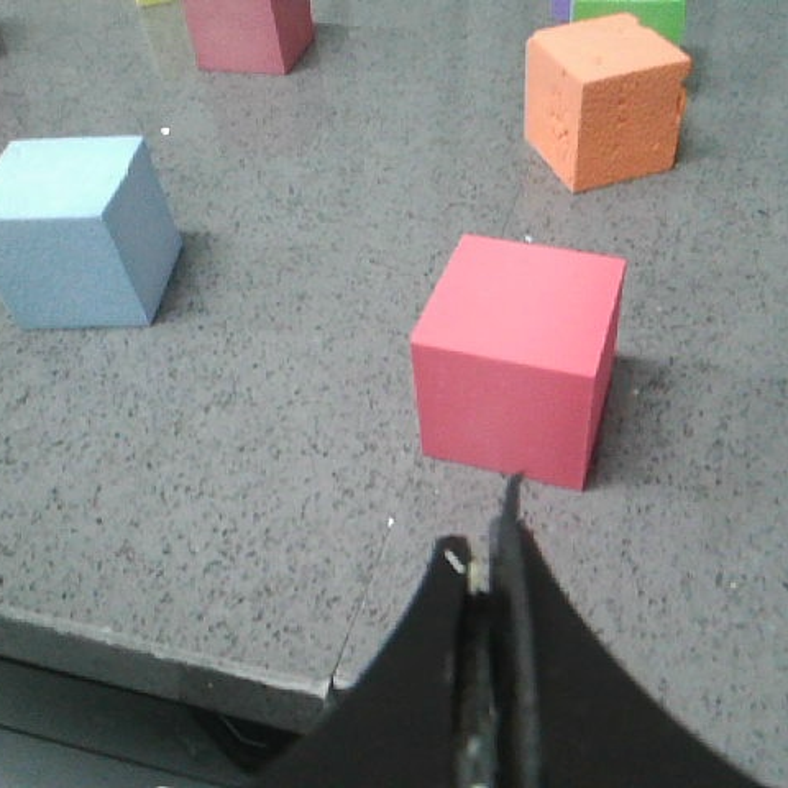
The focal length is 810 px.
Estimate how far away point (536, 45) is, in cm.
41.4
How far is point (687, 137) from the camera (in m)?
0.460
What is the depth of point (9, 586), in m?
0.273
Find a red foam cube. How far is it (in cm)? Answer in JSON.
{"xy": [514, 335], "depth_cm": 26.2}
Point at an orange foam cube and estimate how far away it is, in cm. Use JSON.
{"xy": [604, 77], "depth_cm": 38.2}
